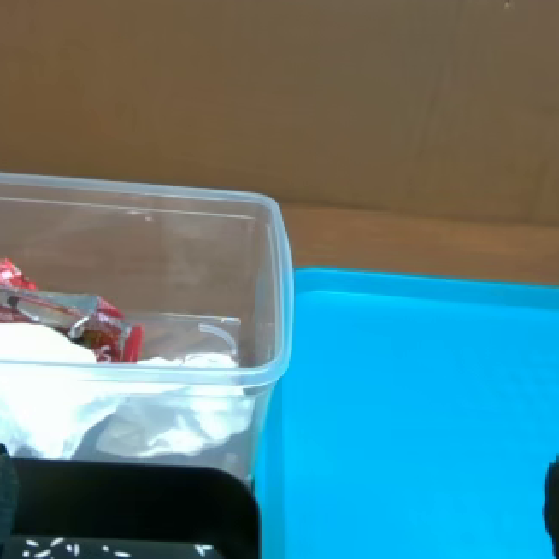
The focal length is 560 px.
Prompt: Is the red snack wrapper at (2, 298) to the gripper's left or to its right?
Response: Left

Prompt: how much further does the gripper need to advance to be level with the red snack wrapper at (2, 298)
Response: 23.1 cm

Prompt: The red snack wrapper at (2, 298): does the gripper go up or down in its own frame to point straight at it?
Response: Down

